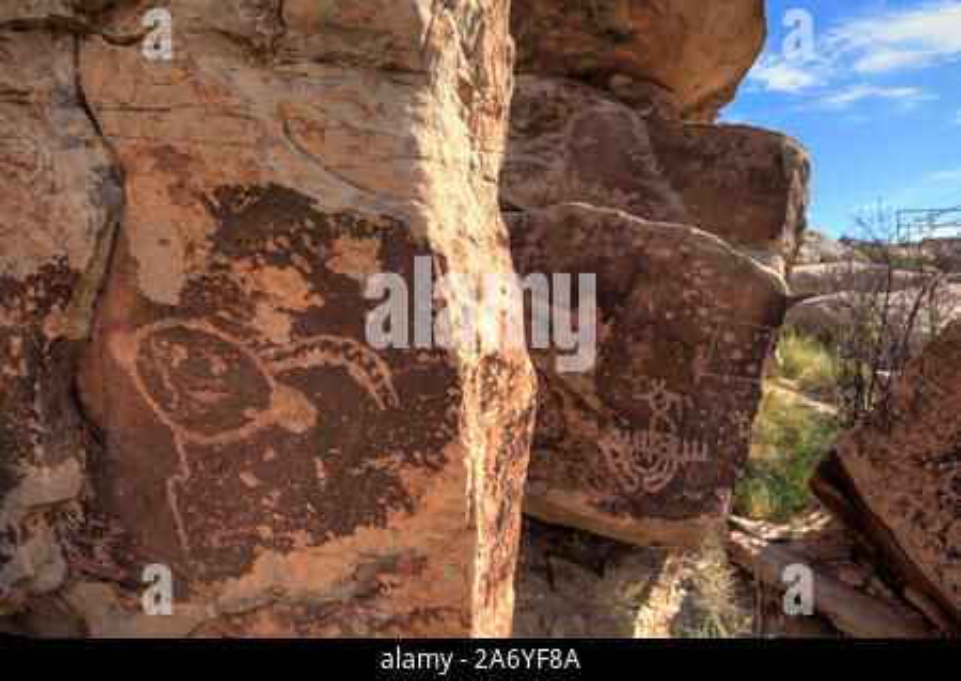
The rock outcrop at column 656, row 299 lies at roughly 186 cm from the camera.
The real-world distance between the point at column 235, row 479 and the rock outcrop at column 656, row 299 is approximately 116 cm.
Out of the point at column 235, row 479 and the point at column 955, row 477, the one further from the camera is the point at column 955, row 477.
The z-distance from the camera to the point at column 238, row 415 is 121 cm.
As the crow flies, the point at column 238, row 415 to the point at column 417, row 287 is 40 cm.
